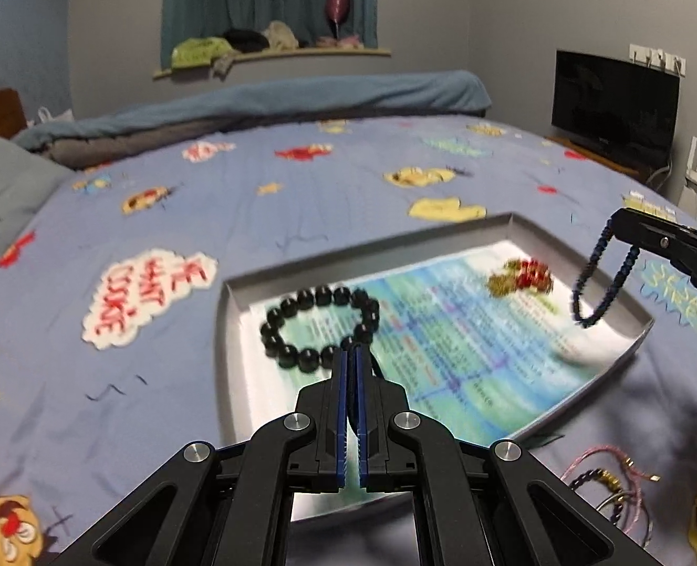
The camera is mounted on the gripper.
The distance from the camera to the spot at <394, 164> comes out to 22 inches.
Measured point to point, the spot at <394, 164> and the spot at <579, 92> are 54 inches apart.
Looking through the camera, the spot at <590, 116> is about 42 inches away.
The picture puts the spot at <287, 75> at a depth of 71 inches.
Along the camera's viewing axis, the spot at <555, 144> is 29 inches out.
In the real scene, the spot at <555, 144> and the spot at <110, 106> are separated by 96 inches, point to point.
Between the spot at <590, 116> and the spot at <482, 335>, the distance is 63 inches.
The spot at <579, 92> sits 42 inches from the camera.
